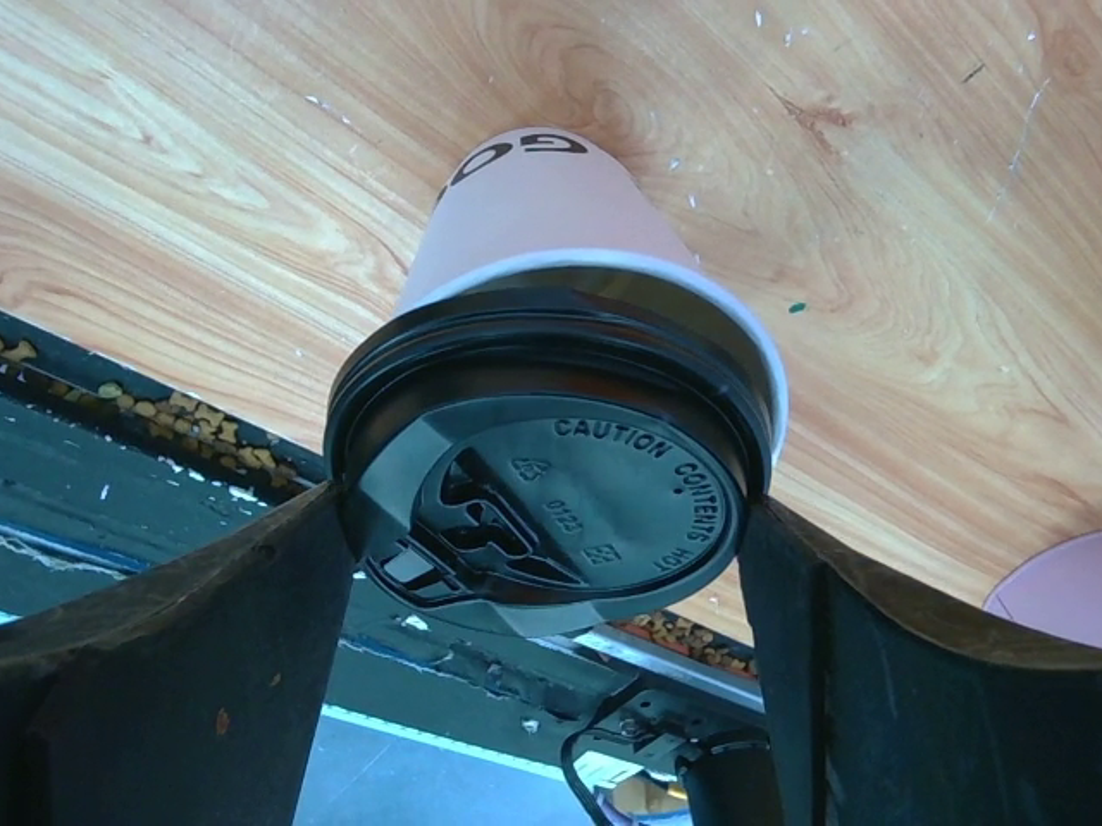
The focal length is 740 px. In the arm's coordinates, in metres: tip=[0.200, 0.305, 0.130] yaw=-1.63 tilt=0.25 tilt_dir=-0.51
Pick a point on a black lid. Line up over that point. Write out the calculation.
Black lid: at (548, 437)
Spot straight below the gripper: (545, 498)
Offset right in the image: about 0.000 m
Offset up in the image: about 0.026 m
Image right, in the arm's axes = (cos(yaw), sin(yaw)) = (cos(-1.63), sin(-1.63)) = (-0.059, -0.998)
Image up, in the arm's axes = (-sin(yaw), cos(yaw)) = (0.998, -0.059)
Move = offset right * image right + offset up * image up = 0.000 * (-0.059, -0.998) + 0.026 * (0.998, -0.059) = (0.026, -0.002) m
New position = tip + move = (0.200, 0.305) + (0.026, -0.002) = (0.226, 0.303) m
Length of the move = sqrt(0.026^2 + (-0.002)^2) = 0.026 m
Lined up before moving (within 0.02 m)? 0.026 >= 0.02, so no
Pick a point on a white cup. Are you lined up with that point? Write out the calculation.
White cup: at (543, 207)
Spot straight below the gripper: (545, 498)
Offset right in the image: about 0.004 m
Offset up in the image: about 0.046 m
Image right, in the arm's axes = (cos(yaw), sin(yaw)) = (cos(-1.63), sin(-1.63)) = (-0.059, -0.998)
Image up, in the arm's axes = (-sin(yaw), cos(yaw)) = (0.998, -0.059)
Move = offset right * image right + offset up * image up = 0.004 * (-0.059, -0.998) + 0.046 * (0.998, -0.059) = (0.046, -0.007) m
New position = tip + move = (0.200, 0.305) + (0.046, -0.007) = (0.246, 0.298) m
Length of the move = sqrt(0.046^2 + (-0.007)^2) = 0.047 m
Lined up (within 0.02 m)? 0.047 >= 0.02, so no
